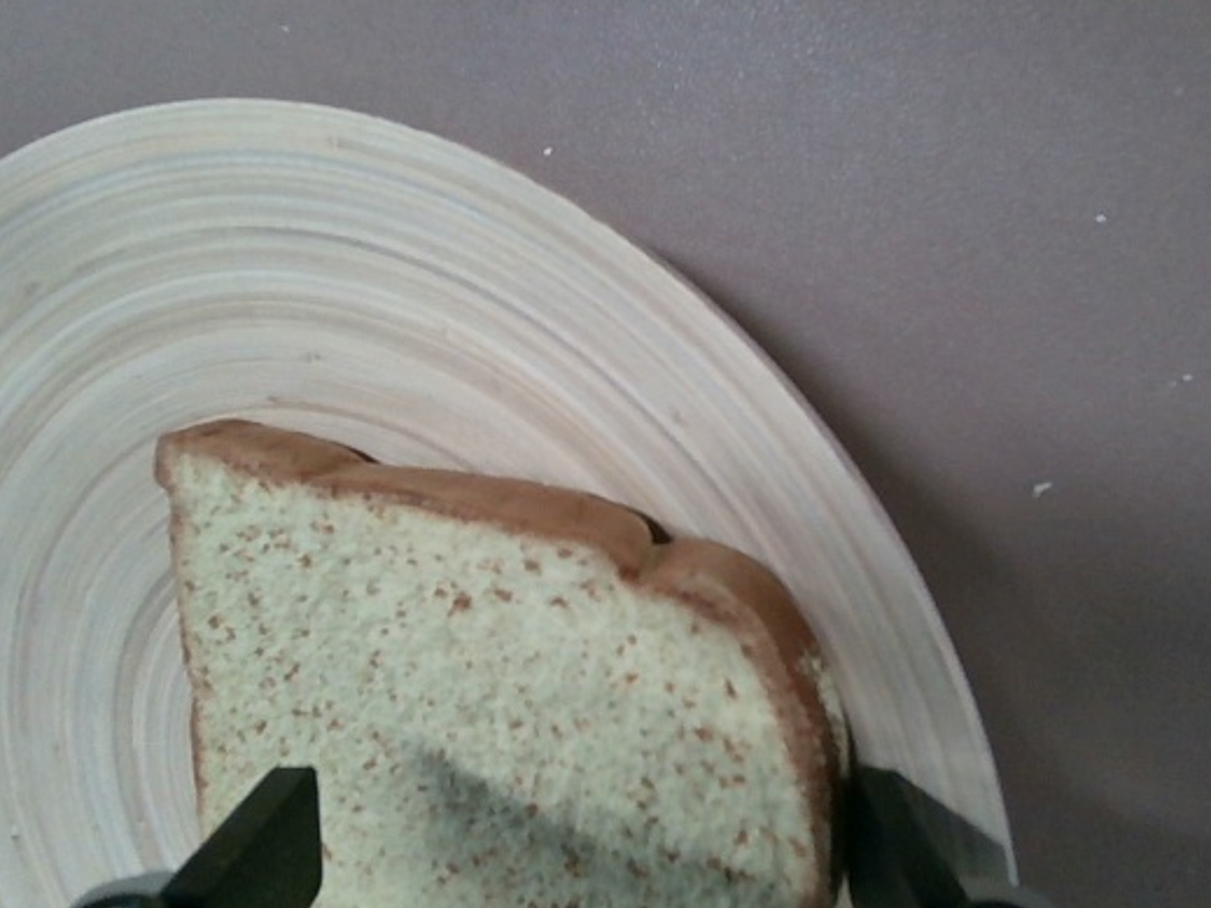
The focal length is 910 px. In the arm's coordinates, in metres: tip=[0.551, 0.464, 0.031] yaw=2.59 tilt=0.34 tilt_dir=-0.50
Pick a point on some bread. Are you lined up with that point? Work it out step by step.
Bread: at (507, 692)
Where the gripper would land: (593, 792)
Offset right in the image ≈ -0.013 m
Offset up in the image ≈ 0.020 m
Image right, in the arm's axes = (cos(yaw), sin(yaw)) = (cos(2.59), sin(2.59)) = (-0.852, 0.524)
Image up, in the arm's axes = (-sin(yaw), cos(yaw)) = (-0.524, -0.852)
Move = offset right × image right + offset up × image up = -0.013 × (-0.852, 0.524) + 0.020 × (-0.524, -0.852) = (0.001, -0.024) m
Target = tip + move = (0.551, 0.464) + (0.001, -0.024) = (0.552, 0.440) m
Distance to move = √(0.001² + (-0.024)²) = 0.024 m
Lined up (within 0.02 m)? 0.024 ≥ 0.02, so no
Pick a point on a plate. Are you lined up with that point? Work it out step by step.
Plate: at (367, 297)
Where the gripper would land: (593, 792)
Offset right in the image ≈ -0.043 m
Offset up in the image ≈ 0.090 m
Image right, in the arm's axes = (cos(yaw), sin(yaw)) = (cos(2.59), sin(2.59)) = (-0.852, 0.524)
Image up, in the arm's axes = (-sin(yaw), cos(yaw)) = (-0.524, -0.852)
Move = offset right × image right + offset up × image up = -0.043 × (-0.852, 0.524) + 0.090 × (-0.524, -0.852) = (-0.011, -0.099) m
Target = tip + move = (0.551, 0.464) + (-0.011, -0.099) = (0.540, 0.365) m
Distance to move = √((-0.011)² + (-0.099)²) = 0.100 m
Lined up (within 0.02 m)? 0.100 ≥ 0.02, so no
